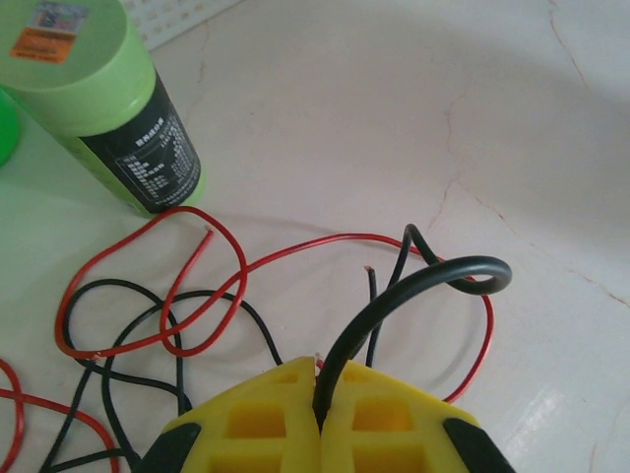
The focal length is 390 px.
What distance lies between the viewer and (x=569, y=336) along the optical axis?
0.203 metres

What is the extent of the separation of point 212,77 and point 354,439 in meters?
0.251

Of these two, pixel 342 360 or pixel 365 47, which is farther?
pixel 365 47

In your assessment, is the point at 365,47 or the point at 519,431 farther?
the point at 365,47

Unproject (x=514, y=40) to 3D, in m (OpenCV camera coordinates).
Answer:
(0.142, -0.140, 0.274)

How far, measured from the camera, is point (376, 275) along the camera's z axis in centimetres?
21.2

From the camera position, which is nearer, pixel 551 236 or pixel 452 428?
pixel 452 428

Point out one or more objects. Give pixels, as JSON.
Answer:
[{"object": "thin black wire", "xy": [394, 294]}, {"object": "tangled cables", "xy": [295, 246]}]

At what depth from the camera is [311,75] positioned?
25.8 centimetres

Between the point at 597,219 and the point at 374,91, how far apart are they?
15.6 centimetres

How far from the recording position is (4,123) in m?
0.214

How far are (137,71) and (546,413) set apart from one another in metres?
0.237

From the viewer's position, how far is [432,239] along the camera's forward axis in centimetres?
22.0

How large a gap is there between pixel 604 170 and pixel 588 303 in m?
0.088

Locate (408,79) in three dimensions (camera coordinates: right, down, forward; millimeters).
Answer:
(62, -105, 260)

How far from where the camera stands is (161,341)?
7.55 inches

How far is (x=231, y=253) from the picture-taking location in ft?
0.701

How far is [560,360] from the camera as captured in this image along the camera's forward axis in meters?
0.198
